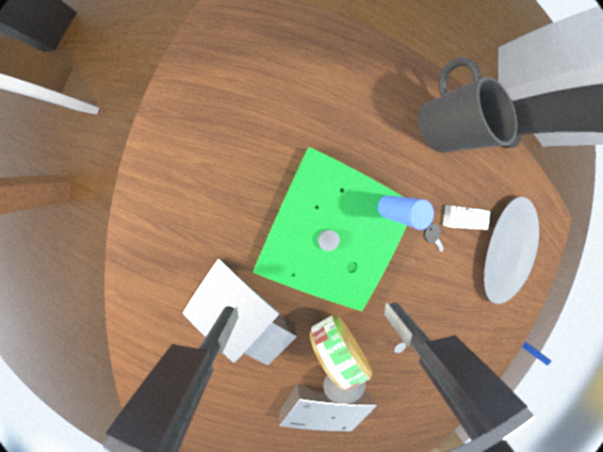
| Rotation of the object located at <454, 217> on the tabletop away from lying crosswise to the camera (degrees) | 4 |
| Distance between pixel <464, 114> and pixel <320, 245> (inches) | 7.4 |
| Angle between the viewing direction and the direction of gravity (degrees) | 12 |
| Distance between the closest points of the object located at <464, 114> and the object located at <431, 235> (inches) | 3.5 |
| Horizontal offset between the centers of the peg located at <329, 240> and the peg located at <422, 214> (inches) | 2.9 |
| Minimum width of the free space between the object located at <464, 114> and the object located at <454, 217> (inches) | 2.6 |
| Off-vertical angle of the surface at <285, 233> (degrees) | 90 |
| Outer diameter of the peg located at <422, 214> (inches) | 0.9 |
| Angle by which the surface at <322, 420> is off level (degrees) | 0 |
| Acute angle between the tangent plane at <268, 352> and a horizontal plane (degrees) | 0 |
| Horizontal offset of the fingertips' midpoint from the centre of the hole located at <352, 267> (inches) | 2.2 |
